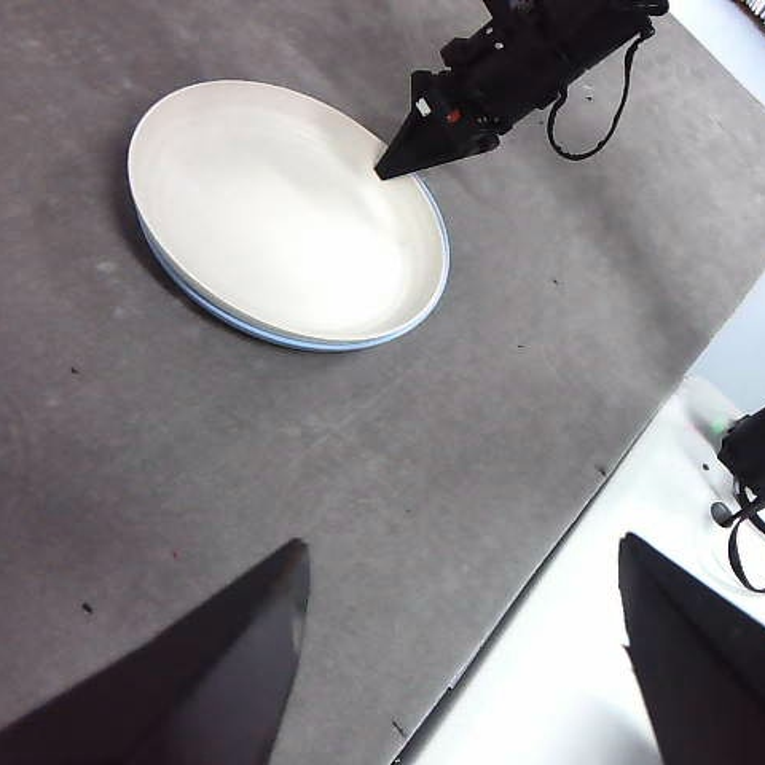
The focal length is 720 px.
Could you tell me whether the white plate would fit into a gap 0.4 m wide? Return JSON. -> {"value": true}
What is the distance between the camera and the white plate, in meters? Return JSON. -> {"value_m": 0.479}
